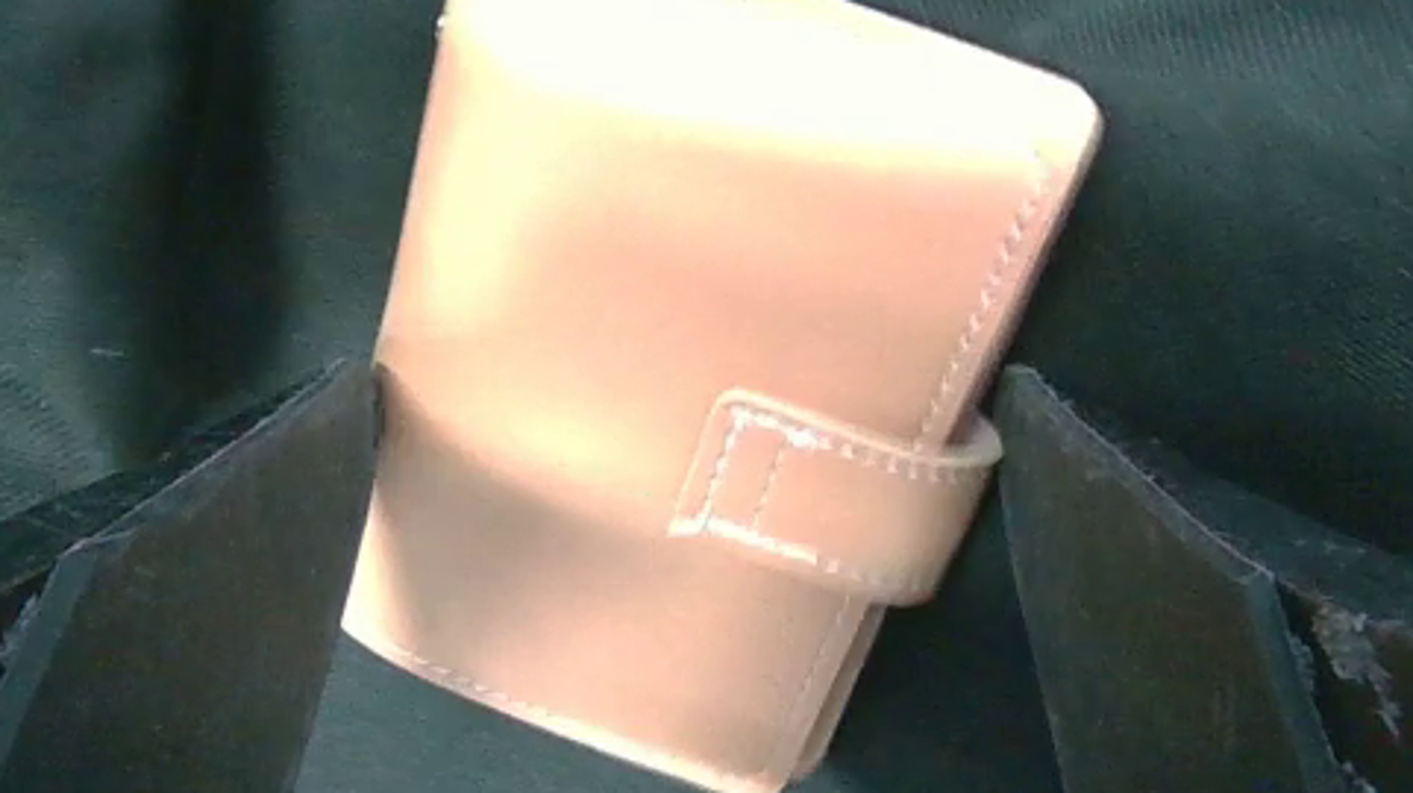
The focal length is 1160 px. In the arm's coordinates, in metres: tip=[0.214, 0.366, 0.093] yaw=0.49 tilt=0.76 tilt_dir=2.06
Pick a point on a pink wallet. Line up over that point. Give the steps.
Pink wallet: at (715, 465)
Where the gripper would land: (681, 392)
Error right in the picture ≈ 0.004 m
Error up in the picture ≈ -0.007 m
Picture right, in the arm's axes = (cos(yaw), sin(yaw)) = (cos(0.49), sin(0.49)) = (0.882, 0.471)
Picture up, in the arm's axes = (-sin(yaw), cos(yaw)) = (-0.471, 0.882)
Move = error right × picture right + error up × picture up = 0.004 × (0.882, 0.471) + (-0.007) × (-0.471, 0.882) = (0.007, -0.004) m
Goal = tip + move = (0.214, 0.366) + (0.007, -0.004) = (0.221, 0.362) m
Distance to move = √(0.007² + (-0.004)²) = 0.008 m
Lined up before moving (within 0.02 m)? 0.008 < 0.02, so yes
